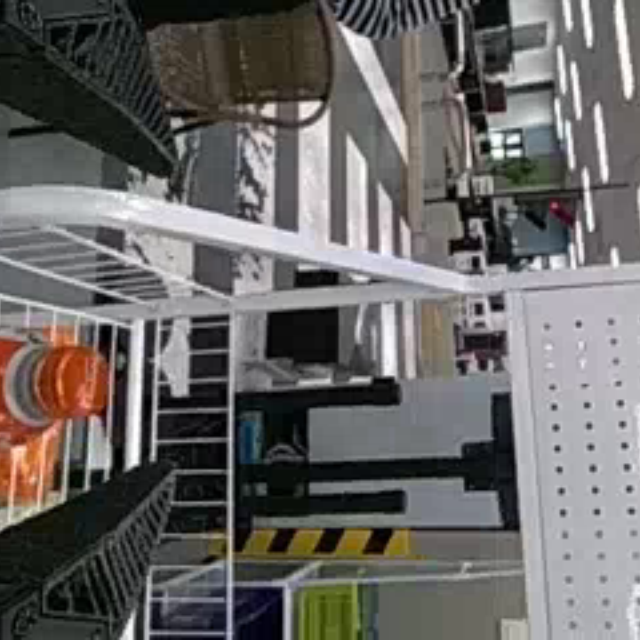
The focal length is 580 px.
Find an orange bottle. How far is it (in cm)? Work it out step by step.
Location: (12, 382)
Edges: (14, 334), (14, 444)
Size in pixels = 444 - 334 = 110 px
Real size ≈ 5.5 cm
Depth = focal length * real size / size in pixels = 580 * 5.5 / 110 = 29.0 cm
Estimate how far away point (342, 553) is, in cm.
204.8
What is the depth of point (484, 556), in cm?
202.6
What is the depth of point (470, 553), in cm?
204.0
